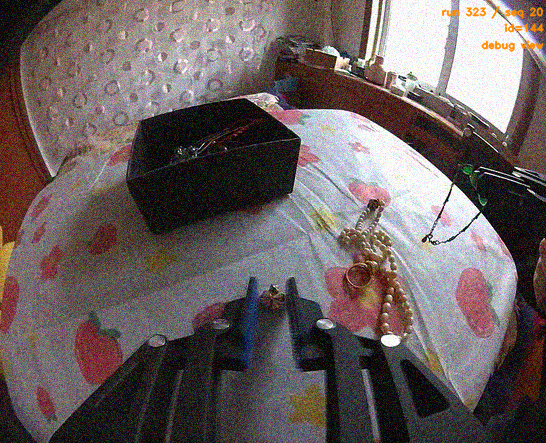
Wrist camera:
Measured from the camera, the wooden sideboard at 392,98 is 94.9 centimetres away.
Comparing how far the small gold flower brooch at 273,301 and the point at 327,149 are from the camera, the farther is the point at 327,149.
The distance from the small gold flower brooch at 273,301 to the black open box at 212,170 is 9.2 centimetres.
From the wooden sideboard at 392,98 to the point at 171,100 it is 177.1 centimetres.
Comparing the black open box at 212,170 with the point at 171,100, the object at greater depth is the point at 171,100.
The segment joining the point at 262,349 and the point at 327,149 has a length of 24.1 centimetres.
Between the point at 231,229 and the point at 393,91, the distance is 149.0 centimetres.
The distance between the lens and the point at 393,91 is 98.4 centimetres.
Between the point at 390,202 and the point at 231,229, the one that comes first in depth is the point at 231,229.
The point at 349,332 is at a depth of 7.2 centimetres.
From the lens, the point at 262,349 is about 10.6 centimetres away.
